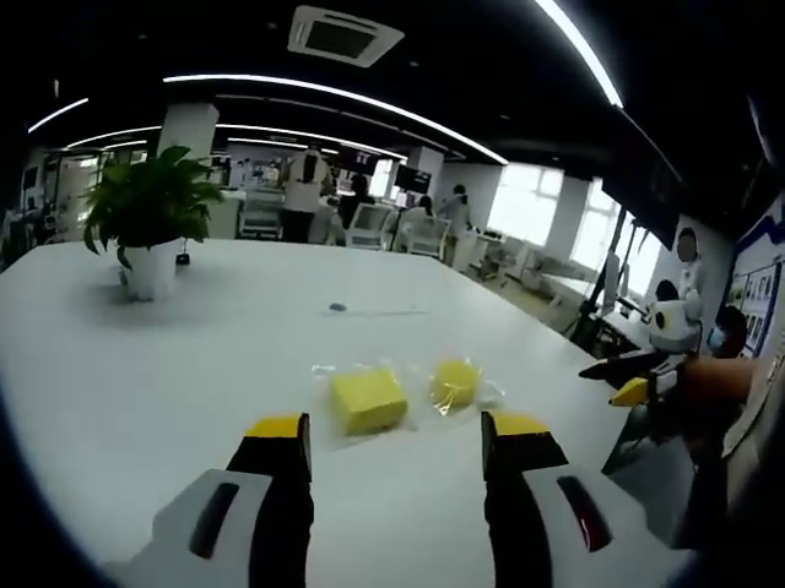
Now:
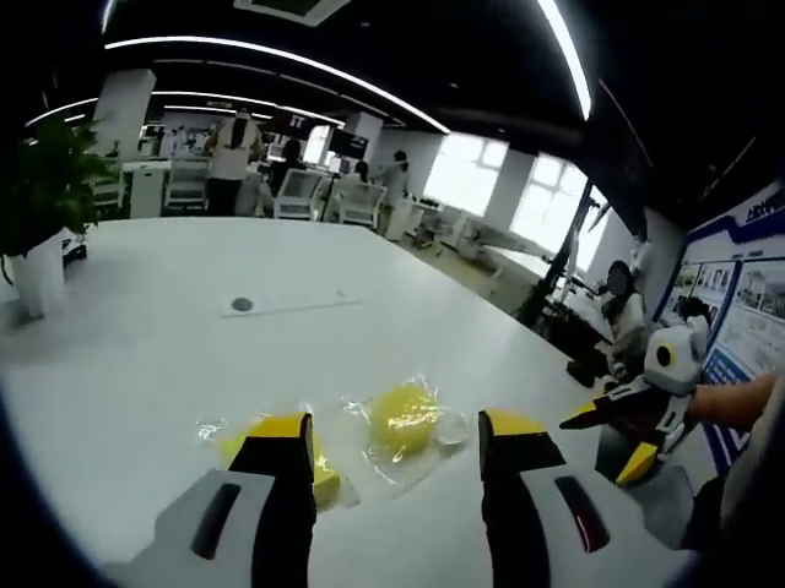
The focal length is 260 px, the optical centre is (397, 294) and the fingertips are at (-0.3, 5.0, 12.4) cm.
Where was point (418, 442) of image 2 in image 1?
[465, 400]
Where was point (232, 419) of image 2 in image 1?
[336, 369]
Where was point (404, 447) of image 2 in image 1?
[453, 401]
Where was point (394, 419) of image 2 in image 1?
[449, 383]
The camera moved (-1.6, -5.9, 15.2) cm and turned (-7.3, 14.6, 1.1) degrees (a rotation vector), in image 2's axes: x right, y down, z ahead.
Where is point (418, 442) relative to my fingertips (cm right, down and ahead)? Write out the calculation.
Same point in image 1: (465, 400)
Lens distortion: too large to triangulate
Depth ~ 26.1 cm
Right of the camera ~ 2.5 cm
Down from the camera ~ 16.9 cm
Offset = (right, down, depth) - fingertips = (2.5, 16.9, 26.1) - (-0.3, 5.0, 12.4) = (2.8, 11.9, 13.7) cm
Between the fingers? no
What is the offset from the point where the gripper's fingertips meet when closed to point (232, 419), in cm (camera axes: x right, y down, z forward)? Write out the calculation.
Same point in image 1: (336, 369)
Lens distortion: too large to triangulate
Depth ~ 21.6 cm
Right of the camera ~ -17.8 cm
Down from the camera ~ 13.6 cm
Offset = (right, down, depth) - fingertips = (-17.8, 13.6, 21.6) - (-0.3, 5.0, 12.4) = (-17.5, 8.6, 9.2) cm
Between the fingers? no
